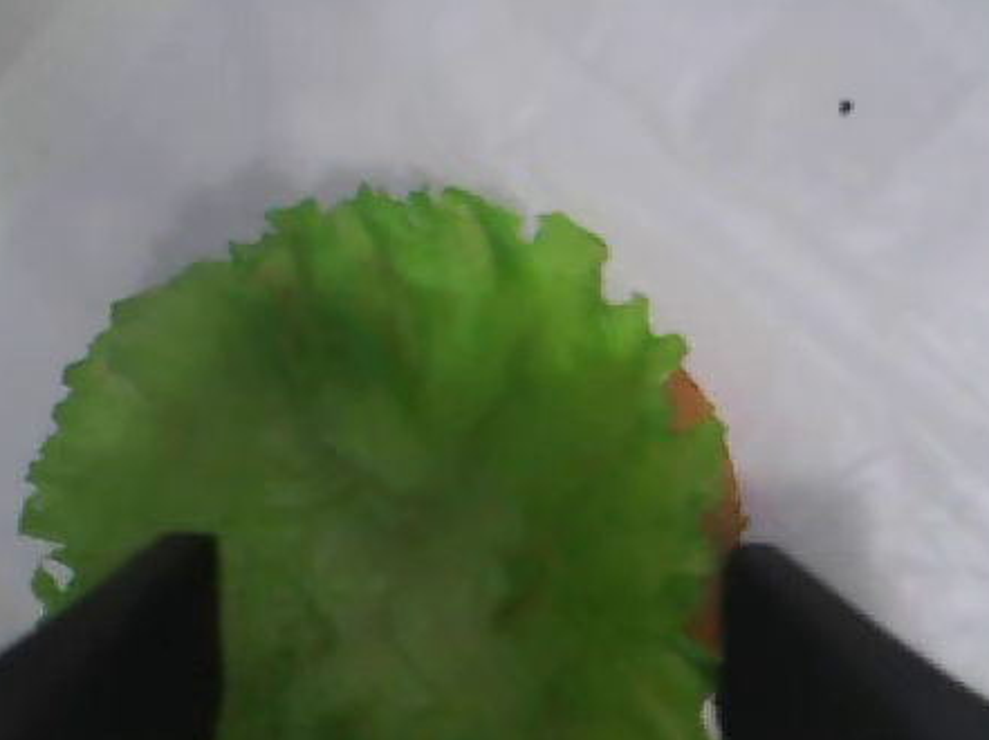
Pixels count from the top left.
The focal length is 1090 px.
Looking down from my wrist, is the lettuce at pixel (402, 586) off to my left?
yes
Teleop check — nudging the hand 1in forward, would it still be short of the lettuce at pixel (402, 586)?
no
